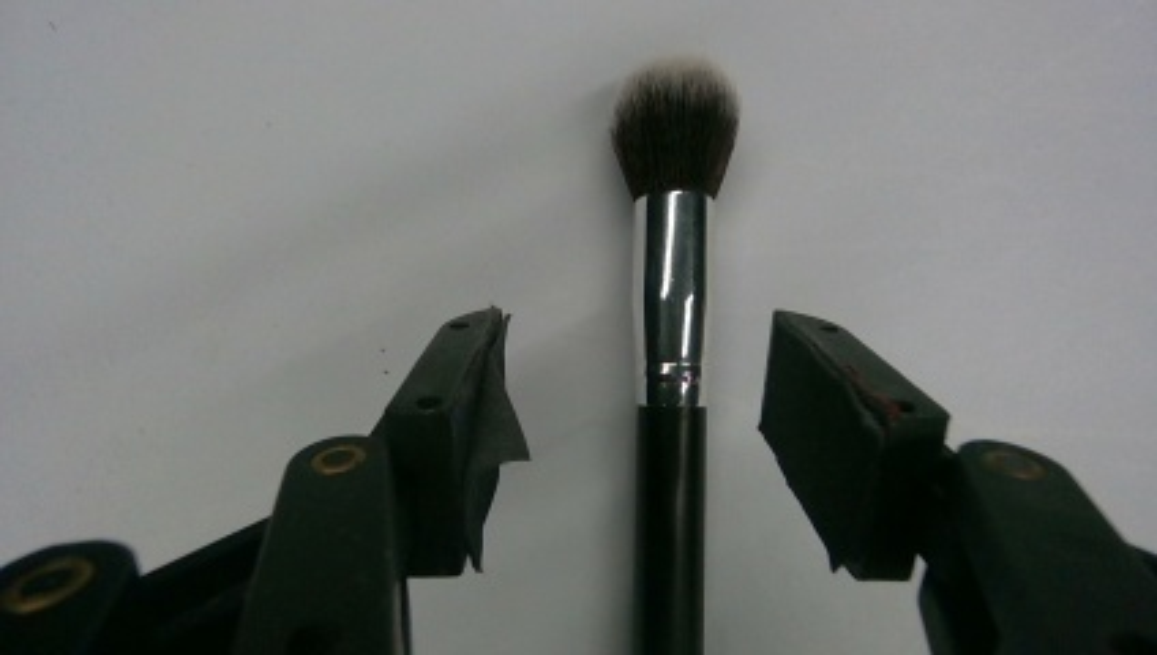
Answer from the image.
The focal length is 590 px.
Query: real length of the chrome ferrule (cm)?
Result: 5.0cm.
